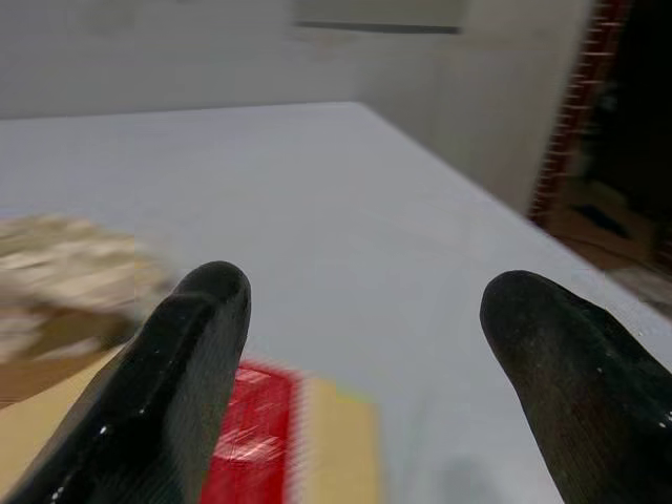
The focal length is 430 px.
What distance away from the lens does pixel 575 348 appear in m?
0.070

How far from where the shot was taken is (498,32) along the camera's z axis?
814 millimetres

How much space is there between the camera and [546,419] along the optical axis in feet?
0.258

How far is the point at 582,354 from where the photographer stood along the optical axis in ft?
0.225

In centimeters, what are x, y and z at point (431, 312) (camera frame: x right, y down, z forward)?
(6.0, 4.4, 28.2)

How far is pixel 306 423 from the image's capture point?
0.610 ft

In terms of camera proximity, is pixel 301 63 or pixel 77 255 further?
pixel 301 63

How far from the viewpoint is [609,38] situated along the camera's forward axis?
2.804 feet

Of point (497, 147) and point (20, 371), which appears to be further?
point (497, 147)

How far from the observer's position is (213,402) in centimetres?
7.5

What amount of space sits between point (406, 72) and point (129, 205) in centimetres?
60.5

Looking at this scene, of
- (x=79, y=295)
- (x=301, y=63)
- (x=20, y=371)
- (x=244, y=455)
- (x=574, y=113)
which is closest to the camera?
(x=244, y=455)

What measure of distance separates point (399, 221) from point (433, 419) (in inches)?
8.54

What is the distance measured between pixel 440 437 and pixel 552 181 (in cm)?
95.7

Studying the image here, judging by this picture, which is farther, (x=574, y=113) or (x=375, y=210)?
(x=574, y=113)

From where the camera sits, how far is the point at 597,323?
0.240 feet

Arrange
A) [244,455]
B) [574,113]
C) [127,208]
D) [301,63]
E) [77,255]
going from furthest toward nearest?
1. [574,113]
2. [301,63]
3. [127,208]
4. [77,255]
5. [244,455]

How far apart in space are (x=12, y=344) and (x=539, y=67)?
97.0cm

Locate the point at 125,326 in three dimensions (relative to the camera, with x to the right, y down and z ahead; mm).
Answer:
(-113, 42, 219)

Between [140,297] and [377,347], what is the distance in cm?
13.6

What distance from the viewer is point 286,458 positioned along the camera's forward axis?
0.557 ft

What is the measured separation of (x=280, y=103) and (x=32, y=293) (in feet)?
2.281

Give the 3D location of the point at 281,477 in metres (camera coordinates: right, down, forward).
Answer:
(-0.023, 0.090, 0.163)
